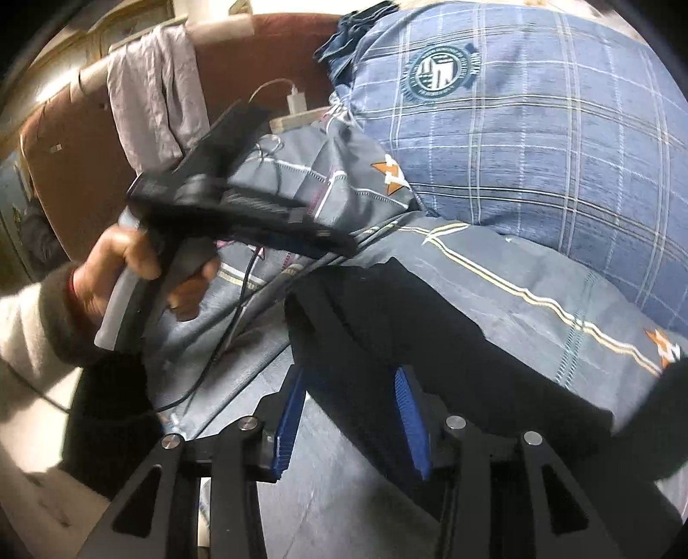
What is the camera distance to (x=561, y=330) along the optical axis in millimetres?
190

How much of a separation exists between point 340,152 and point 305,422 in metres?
0.397

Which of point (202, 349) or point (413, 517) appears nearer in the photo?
point (413, 517)

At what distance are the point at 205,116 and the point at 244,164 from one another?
0.188 m

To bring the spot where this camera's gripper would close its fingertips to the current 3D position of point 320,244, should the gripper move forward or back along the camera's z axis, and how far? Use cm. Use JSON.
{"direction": "forward", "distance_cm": 6.1}

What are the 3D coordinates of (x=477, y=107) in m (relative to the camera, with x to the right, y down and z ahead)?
(0.204, -0.304, 0.291)

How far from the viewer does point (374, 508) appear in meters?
0.127

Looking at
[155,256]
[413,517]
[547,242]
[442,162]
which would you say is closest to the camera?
[413,517]

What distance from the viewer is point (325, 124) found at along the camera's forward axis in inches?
16.61

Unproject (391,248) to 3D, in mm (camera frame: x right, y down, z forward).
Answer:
(61, -73, 347)

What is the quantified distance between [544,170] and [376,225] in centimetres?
27.7

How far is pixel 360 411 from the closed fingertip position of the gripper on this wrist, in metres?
0.051

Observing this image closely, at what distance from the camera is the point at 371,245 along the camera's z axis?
364mm

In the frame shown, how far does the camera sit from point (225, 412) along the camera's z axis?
0.200m

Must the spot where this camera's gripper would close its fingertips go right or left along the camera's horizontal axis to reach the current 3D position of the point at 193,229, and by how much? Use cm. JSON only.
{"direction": "left", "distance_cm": 9.7}

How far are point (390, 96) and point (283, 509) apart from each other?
1.971 ft

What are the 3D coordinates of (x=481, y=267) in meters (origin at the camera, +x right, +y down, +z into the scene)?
(0.160, -0.042, 0.283)

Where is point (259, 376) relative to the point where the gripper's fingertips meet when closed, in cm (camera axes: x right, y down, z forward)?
(-7.9, 3.0, 9.5)

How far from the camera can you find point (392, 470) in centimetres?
13.9

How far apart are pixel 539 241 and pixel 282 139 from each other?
0.482 m

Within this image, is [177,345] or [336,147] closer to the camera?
[177,345]

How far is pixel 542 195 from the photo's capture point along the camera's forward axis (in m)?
0.275

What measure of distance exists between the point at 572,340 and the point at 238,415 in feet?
1.012

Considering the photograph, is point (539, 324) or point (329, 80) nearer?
point (539, 324)

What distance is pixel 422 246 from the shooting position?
0.335 meters

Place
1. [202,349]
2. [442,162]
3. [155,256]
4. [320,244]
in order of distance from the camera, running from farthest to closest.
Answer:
[442,162] → [202,349] → [320,244] → [155,256]

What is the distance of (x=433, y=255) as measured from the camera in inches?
12.27
